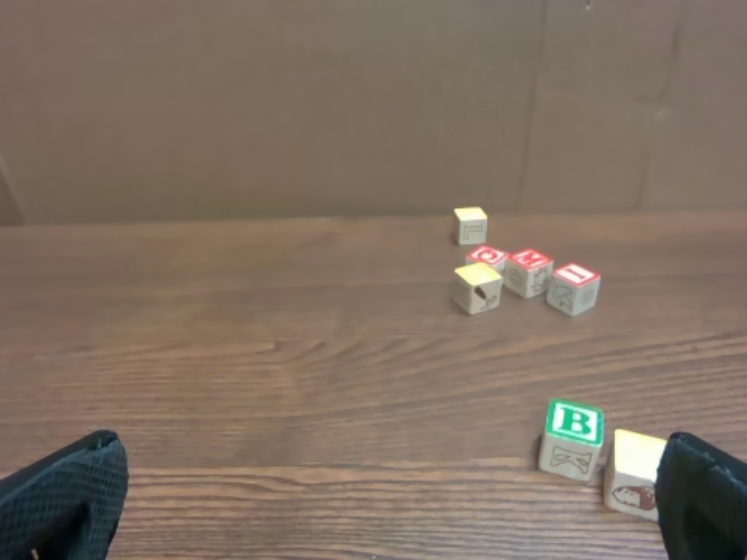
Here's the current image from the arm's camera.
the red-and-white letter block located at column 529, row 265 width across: 37 millimetres
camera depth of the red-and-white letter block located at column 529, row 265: 433 millimetres
